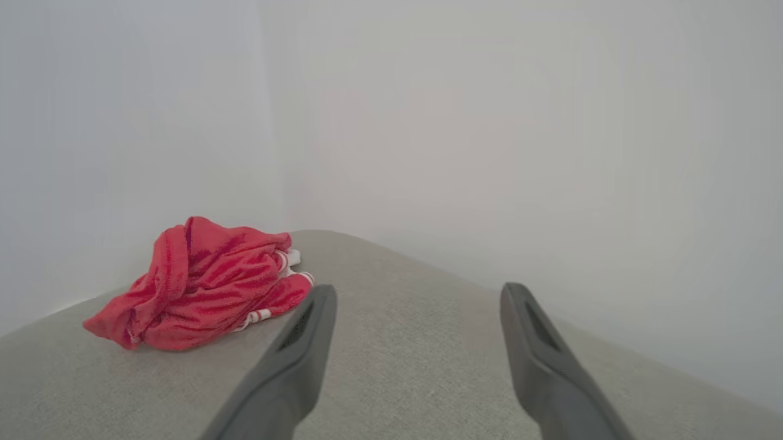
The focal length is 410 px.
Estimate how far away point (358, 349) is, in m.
0.374
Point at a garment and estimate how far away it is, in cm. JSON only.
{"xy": [202, 284], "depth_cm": 37.1}
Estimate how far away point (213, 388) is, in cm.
33.1
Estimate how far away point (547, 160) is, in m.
0.535
